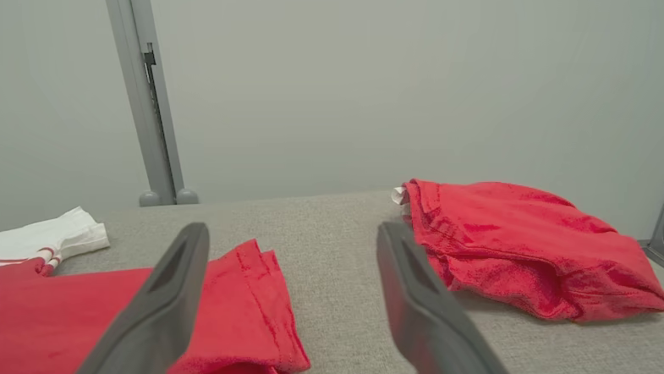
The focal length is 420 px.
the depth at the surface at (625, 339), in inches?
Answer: Close to 10.5 in.
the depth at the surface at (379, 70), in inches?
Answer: Close to 28.3 in.
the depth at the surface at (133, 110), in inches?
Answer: Close to 27.2 in.
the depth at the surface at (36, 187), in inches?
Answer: Close to 27.9 in.
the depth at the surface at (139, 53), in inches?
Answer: Close to 26.0 in.
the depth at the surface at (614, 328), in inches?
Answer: Close to 10.8 in.
